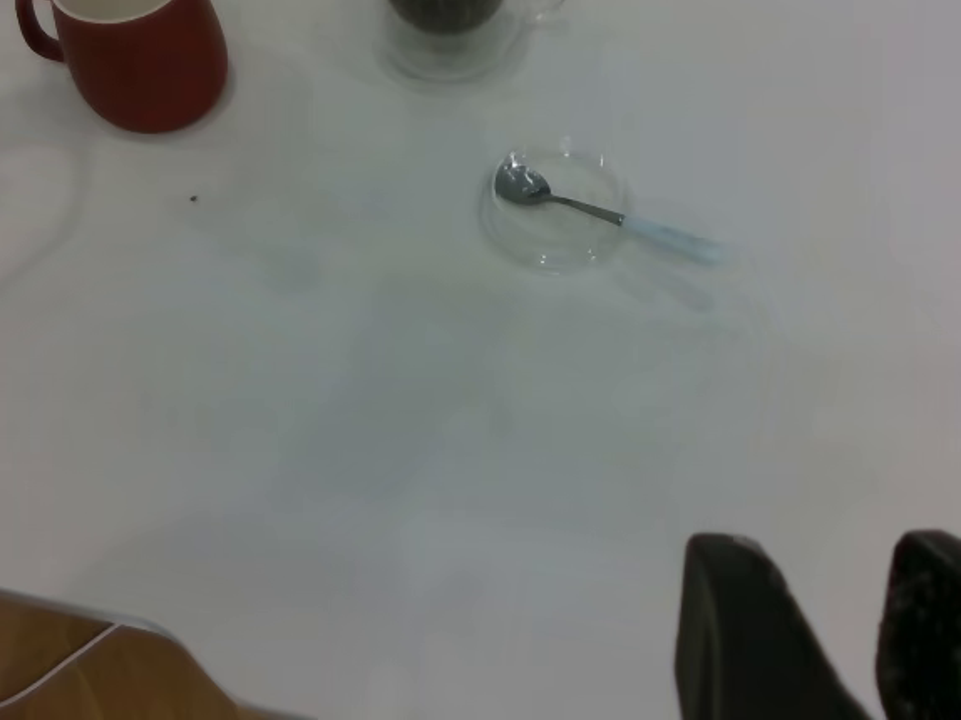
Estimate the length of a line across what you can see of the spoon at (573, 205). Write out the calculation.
Actual size ≈ 13.3 cm
Opposite edges: (496, 173), (714, 264)
Size in pixels = √((714 - 496)² + (264 - 173)²) = 236 px
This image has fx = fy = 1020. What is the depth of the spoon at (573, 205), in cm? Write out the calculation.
Depth = focal length × actual size / size in pixels = 1020 × 13.3 / 236 = 57.5 cm
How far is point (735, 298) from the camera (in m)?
0.546
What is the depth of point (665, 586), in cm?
47.0
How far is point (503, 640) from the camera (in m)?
0.460
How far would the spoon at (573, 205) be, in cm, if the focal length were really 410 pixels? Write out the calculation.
Depth = focal length × actual size / size in pixels = 410 × 13.3 / 236 = 23.1 cm
